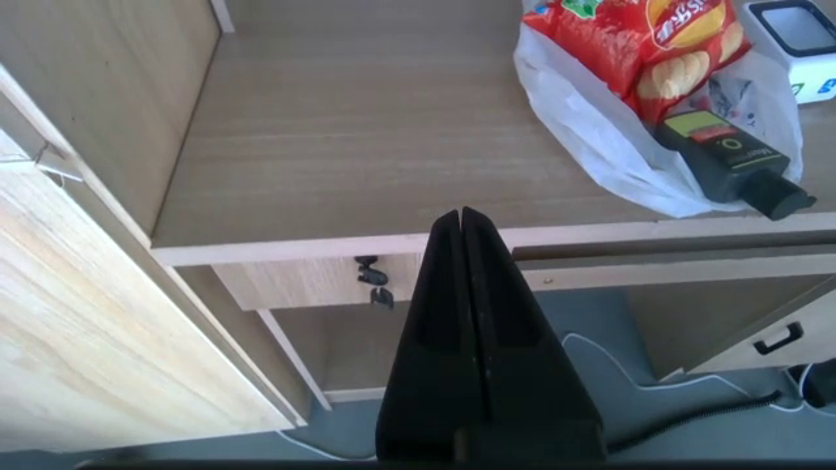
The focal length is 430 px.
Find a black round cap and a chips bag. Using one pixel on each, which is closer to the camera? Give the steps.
Black round cap: at (771, 193), depth: about 34.8 cm
Chips bag: at (651, 45), depth: about 42.2 cm
Compare the depths: 34.8 < 42.2
Closer to the camera: black round cap
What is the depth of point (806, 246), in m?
0.465
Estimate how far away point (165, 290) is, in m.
0.373
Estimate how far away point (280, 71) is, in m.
0.484
